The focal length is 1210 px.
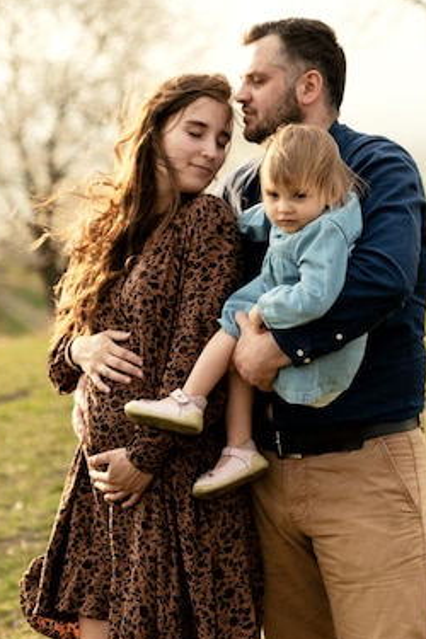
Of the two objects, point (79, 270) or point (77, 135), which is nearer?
point (79, 270)

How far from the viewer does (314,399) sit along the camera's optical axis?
2983 millimetres

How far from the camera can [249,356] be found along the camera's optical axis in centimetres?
295

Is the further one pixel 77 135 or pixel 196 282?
pixel 77 135

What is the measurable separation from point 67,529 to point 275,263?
96cm

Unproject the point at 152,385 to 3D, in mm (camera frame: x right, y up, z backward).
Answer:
(-155, -170, -3116)

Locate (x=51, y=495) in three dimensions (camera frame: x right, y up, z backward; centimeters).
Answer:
(-110, -119, -834)

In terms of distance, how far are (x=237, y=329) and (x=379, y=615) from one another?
2.62 feet

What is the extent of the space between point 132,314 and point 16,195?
20.0 m

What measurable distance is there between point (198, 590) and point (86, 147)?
1949 cm

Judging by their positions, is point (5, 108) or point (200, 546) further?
point (5, 108)

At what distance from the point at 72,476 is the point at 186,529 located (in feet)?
1.39

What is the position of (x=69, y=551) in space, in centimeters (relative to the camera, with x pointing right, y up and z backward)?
(-39, -62, -329)

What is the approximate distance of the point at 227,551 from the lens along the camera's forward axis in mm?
3145

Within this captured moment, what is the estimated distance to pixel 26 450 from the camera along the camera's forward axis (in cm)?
957

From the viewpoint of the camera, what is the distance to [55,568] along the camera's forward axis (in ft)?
10.9

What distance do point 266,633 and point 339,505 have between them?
495mm

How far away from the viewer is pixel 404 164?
3.06 metres

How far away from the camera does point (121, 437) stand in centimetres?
314

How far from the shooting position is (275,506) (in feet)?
10.5

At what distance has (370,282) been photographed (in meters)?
2.84
